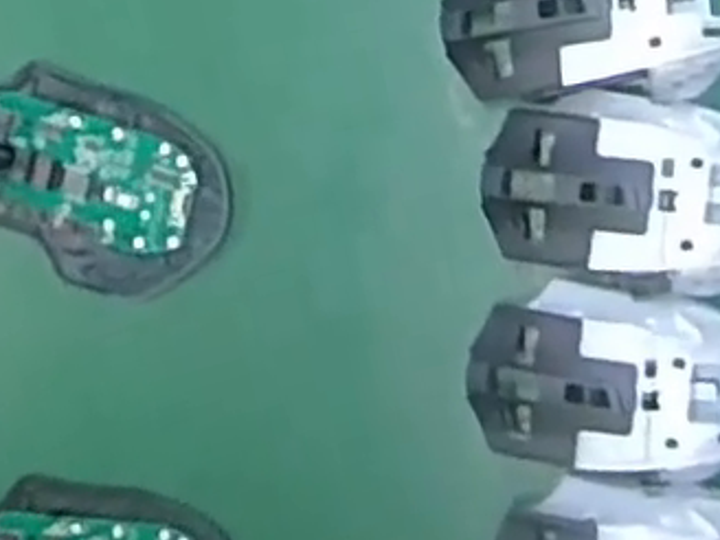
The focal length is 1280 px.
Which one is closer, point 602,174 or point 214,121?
point 602,174

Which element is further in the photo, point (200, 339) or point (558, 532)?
point (200, 339)

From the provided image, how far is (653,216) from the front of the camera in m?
0.431

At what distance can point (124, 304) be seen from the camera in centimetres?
51.1

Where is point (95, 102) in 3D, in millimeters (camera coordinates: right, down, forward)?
(-100, -64, 508)

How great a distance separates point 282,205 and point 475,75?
91mm

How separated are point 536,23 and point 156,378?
0.202m

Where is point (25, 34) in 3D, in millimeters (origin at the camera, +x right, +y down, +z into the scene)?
(-127, -90, 514)

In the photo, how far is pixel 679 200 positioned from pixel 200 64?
0.191 metres

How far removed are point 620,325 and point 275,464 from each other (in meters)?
0.150

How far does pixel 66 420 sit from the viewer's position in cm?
51.9

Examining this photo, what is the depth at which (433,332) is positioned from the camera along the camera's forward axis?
49.3 cm

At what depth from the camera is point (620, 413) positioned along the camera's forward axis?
43.4 centimetres

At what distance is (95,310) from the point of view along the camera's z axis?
51.2cm

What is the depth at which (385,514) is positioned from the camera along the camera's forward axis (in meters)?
0.502

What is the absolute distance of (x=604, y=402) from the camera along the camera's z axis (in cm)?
43.4

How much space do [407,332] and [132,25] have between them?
0.157m

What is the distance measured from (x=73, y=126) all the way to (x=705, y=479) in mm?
273

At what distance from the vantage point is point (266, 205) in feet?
1.641

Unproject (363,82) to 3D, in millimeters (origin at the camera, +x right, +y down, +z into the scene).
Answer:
(2, -71, 489)
